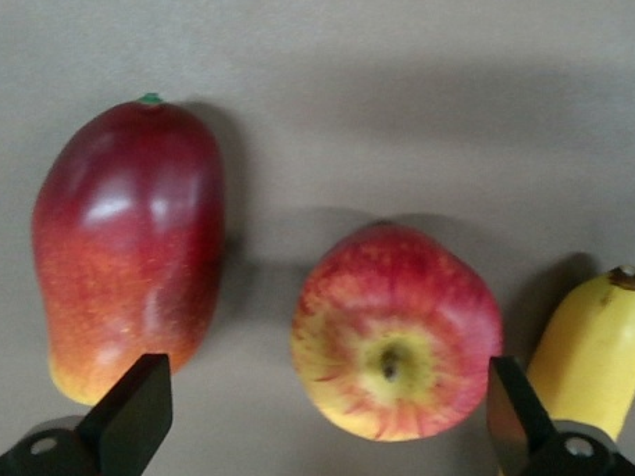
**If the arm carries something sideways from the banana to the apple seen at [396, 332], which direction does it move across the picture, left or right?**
Left

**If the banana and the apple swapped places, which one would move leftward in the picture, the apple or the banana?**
The banana

